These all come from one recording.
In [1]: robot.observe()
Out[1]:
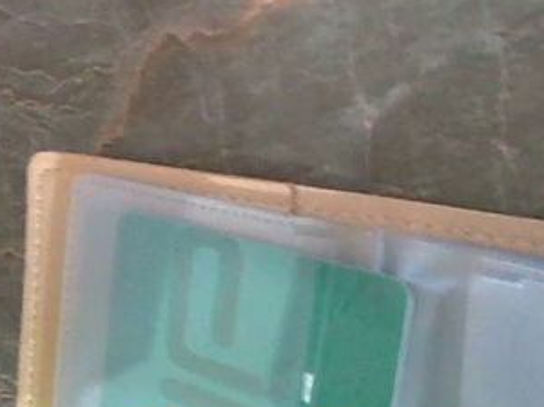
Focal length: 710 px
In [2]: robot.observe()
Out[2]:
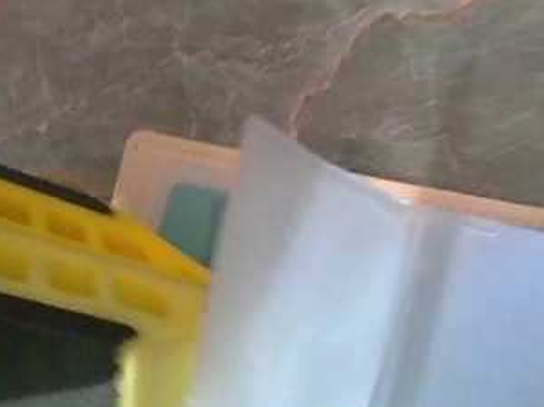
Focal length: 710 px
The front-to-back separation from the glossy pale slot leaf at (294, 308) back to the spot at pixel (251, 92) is 3.7 cm.
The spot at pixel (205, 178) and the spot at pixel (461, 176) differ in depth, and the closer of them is the spot at pixel (461, 176).
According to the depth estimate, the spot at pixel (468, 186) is 14.9 cm from the camera.
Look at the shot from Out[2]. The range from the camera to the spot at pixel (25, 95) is 21.3 cm.
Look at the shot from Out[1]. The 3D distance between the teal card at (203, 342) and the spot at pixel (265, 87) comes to 4.6 cm.
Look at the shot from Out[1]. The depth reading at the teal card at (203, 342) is 12.6 cm.
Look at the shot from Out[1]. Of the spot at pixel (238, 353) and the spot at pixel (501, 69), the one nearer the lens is the spot at pixel (501, 69).
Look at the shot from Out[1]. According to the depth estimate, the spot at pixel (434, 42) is 10.3 cm from the camera.
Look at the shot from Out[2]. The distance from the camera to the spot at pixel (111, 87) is 19.8 cm.
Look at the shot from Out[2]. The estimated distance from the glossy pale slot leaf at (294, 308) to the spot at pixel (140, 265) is 3.2 cm.
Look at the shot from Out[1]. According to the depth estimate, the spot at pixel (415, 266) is 10.6 cm from the camera.
